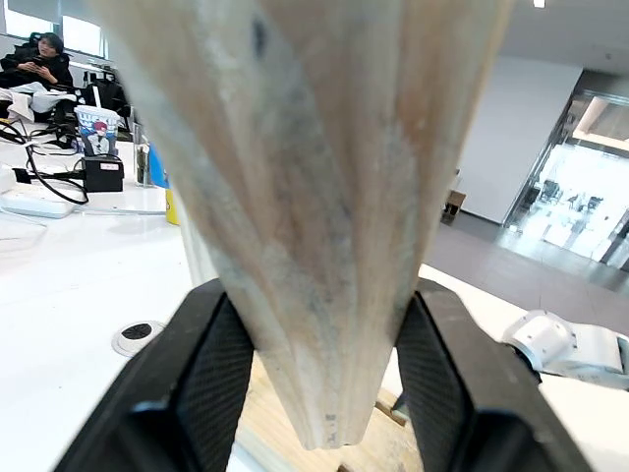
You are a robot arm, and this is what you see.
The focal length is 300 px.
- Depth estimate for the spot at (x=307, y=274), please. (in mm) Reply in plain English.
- The depth of the spot at (x=307, y=274) is 60 mm.
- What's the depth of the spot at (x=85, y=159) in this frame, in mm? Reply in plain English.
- The depth of the spot at (x=85, y=159) is 639 mm.
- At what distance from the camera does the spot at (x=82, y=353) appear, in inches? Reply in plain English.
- The estimated depth of the spot at (x=82, y=353) from the camera is 12.0 in.
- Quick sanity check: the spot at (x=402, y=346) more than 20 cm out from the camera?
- No
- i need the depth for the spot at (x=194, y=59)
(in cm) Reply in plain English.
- The distance from the camera to the spot at (x=194, y=59) is 3.8 cm.
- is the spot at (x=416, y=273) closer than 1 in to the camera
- No
